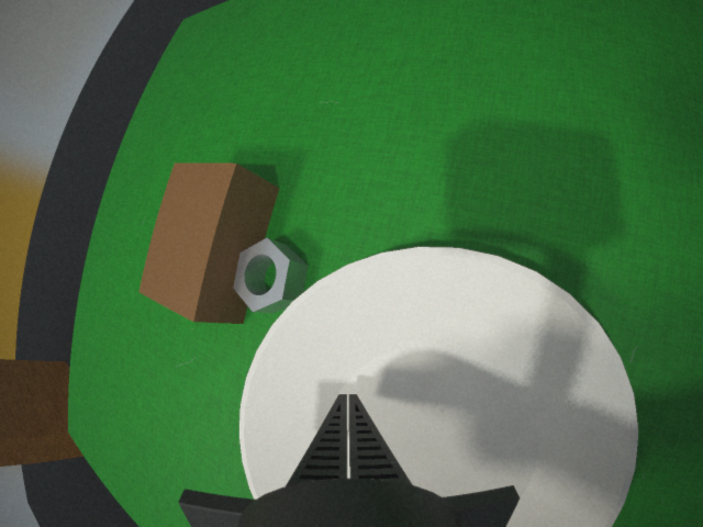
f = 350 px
the block at [205, 239] distance from viewpoint:
15.7 centimeters
farther item, the plate at [452, 383] vs the nut at [256, 275]:
The nut
the spot at [288, 132] vs the spot at [277, 438] closest:
The spot at [277, 438]
